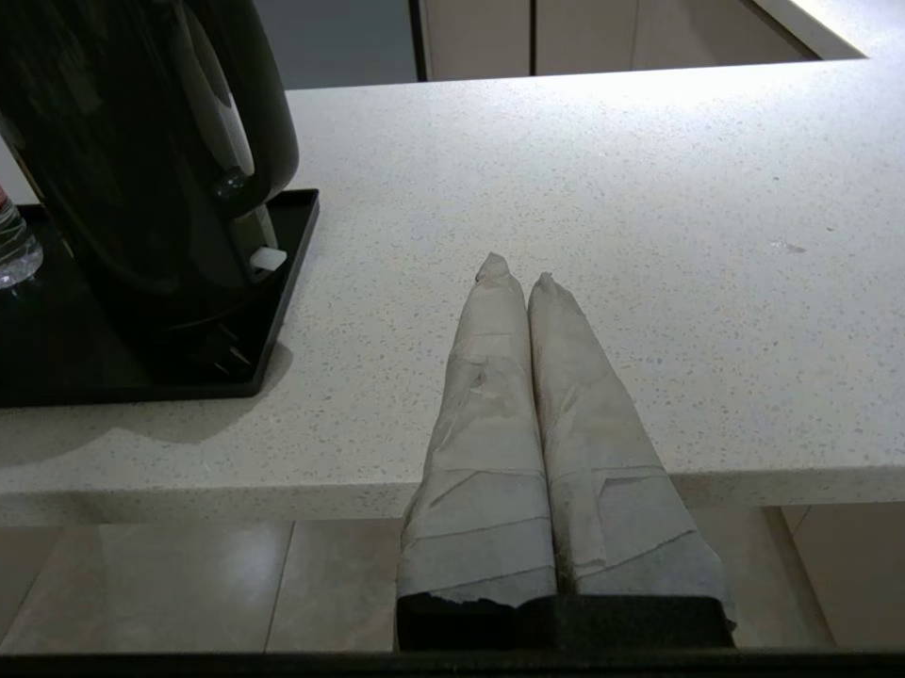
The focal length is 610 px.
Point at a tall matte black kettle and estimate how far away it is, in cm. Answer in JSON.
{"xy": [120, 83], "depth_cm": 31.0}
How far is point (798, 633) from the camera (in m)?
1.005
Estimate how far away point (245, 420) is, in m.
0.375
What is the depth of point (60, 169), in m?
0.337
